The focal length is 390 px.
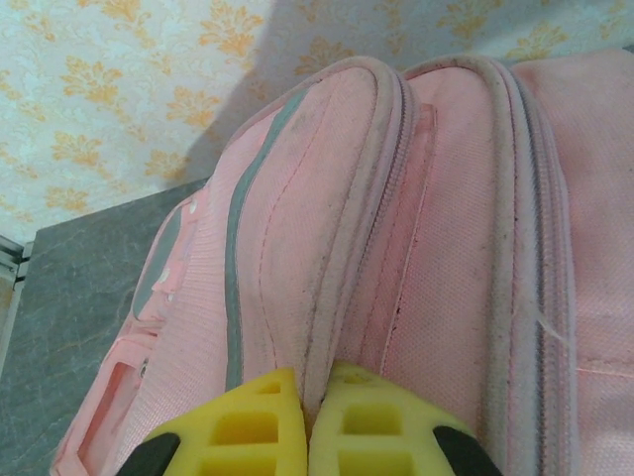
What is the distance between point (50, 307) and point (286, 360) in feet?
1.61

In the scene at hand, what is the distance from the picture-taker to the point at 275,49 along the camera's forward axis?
366 millimetres

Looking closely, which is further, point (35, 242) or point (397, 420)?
point (35, 242)

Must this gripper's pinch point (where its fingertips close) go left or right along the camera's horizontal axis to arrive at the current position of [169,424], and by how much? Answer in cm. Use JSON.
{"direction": "left", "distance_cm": 2.6}

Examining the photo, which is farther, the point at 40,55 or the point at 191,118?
the point at 191,118

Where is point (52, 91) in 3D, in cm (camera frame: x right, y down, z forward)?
(-24.7, -14.0, 36.8)

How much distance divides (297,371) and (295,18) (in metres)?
0.34

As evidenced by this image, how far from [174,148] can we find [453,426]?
1.472 ft

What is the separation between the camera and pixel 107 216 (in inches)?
20.13

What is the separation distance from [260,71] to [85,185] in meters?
0.27

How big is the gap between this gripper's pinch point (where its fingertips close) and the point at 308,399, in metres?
0.02

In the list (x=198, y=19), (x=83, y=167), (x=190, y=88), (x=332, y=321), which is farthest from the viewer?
(x=83, y=167)

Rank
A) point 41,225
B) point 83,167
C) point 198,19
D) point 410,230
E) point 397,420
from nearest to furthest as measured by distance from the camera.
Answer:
point 397,420
point 410,230
point 198,19
point 83,167
point 41,225

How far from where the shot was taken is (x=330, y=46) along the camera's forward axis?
1.216 feet

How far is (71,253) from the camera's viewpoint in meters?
0.50

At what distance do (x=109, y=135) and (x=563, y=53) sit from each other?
1.634ft

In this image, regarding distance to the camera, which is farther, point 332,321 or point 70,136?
point 70,136

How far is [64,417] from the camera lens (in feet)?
1.29

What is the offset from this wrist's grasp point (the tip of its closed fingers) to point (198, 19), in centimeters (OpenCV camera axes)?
(-9.9, -22.4, 23.9)

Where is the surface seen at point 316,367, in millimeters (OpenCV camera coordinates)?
(1, 28, 84)

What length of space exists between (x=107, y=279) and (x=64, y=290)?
0.06 meters

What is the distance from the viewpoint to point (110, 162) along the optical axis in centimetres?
45.3

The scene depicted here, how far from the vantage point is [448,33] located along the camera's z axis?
37.7 cm

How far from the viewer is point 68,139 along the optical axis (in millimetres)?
418

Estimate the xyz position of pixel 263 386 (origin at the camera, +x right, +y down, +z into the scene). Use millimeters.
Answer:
(-10, 30, 79)

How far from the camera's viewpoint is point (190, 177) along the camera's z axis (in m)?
0.49

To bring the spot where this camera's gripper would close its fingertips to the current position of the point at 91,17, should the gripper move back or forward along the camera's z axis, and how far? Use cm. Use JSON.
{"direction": "forward", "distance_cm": 22.5}
